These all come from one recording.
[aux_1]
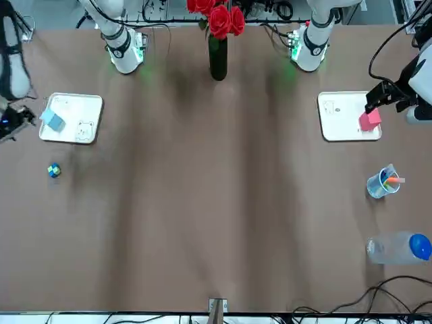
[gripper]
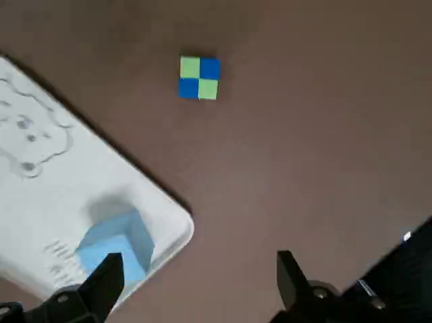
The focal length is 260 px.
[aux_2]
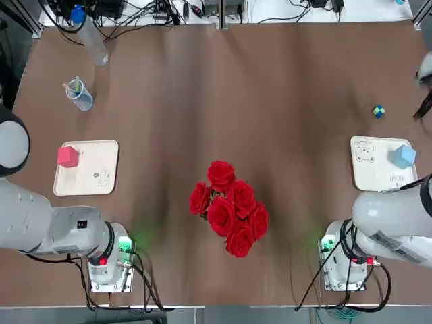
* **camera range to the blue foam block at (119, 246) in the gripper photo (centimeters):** 28
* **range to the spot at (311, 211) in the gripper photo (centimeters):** 35
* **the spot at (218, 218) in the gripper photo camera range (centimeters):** 34
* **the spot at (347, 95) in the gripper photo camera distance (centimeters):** 31
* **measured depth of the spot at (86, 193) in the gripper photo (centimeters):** 31
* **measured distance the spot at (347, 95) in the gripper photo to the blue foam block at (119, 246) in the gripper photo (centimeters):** 31
